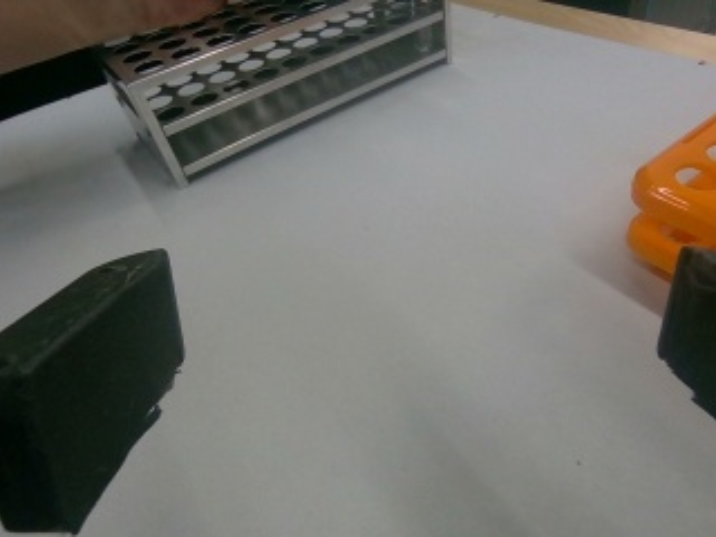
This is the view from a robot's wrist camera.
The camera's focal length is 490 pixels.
Which one is closer to the lens, the spot at pixel (63, 153) or the tabletop at pixel (415, 245), in this image?
the tabletop at pixel (415, 245)
Is the distance from the camera to the spot at pixel (544, 83) smaller than the distance from the camera to the spot at pixel (484, 294)? Write 1 for yes and 0 for no.
0
How much greater is the camera distance to the spot at pixel (218, 240) than to the spot at pixel (370, 486)?
11.5 centimetres
The spot at pixel (705, 186): less than 10 centimetres from camera? Write 1 for yes and 0 for no.
0
